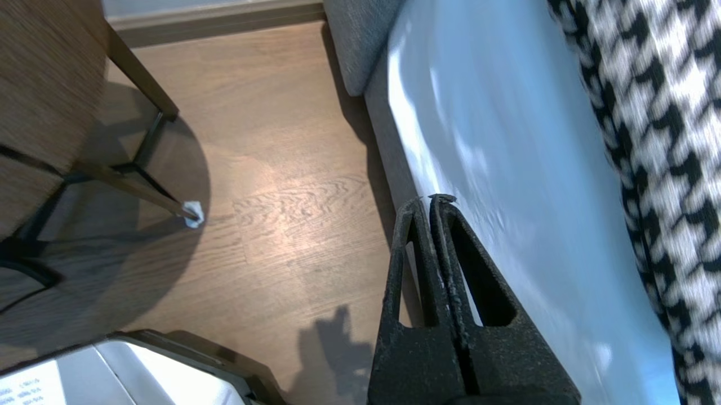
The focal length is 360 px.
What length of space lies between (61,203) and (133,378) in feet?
1.598

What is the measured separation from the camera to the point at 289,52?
2.920 feet

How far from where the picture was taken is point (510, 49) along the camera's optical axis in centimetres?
21.4

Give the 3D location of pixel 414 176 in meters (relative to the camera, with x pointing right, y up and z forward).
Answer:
(0.066, 0.035, 0.471)

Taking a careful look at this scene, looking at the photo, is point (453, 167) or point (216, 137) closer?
point (453, 167)

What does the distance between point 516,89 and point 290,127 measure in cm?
68.9

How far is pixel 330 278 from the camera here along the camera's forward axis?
0.808m

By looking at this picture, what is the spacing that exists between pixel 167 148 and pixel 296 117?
29.2cm

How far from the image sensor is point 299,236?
2.657ft

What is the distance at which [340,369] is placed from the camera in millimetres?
774

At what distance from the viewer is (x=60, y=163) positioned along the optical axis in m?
0.304

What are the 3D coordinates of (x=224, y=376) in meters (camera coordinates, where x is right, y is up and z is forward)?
(-0.187, -0.232, 0.486)

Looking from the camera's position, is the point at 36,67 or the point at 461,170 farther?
the point at 461,170

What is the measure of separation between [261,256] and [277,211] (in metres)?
0.104

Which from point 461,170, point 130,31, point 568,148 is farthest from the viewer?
point 130,31

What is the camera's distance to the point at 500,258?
1.097 ft

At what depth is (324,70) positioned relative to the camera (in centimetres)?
89.5

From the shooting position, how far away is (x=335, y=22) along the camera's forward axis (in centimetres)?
55.0

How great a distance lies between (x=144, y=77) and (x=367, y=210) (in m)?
0.512

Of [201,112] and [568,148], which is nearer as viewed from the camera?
[568,148]

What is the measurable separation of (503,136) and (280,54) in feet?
2.503

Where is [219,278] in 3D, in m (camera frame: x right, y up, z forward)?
(-0.301, -0.158, 0.762)

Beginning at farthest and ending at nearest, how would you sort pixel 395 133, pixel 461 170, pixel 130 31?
1. pixel 130 31
2. pixel 395 133
3. pixel 461 170
